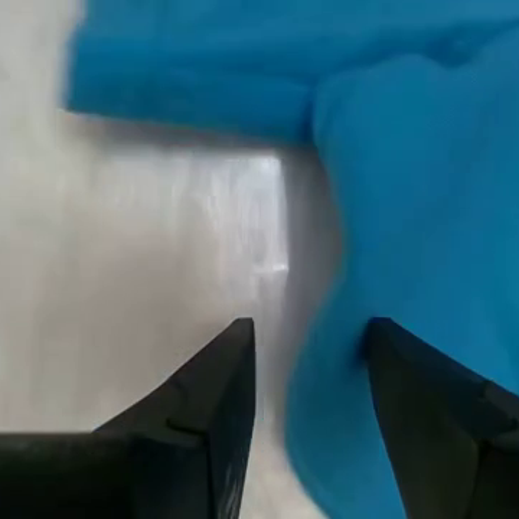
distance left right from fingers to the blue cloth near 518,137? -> 2.4 inches to the right
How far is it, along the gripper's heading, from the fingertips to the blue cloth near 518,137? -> 1.6 inches
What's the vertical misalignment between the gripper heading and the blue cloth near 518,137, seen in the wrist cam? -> 1.7 inches up
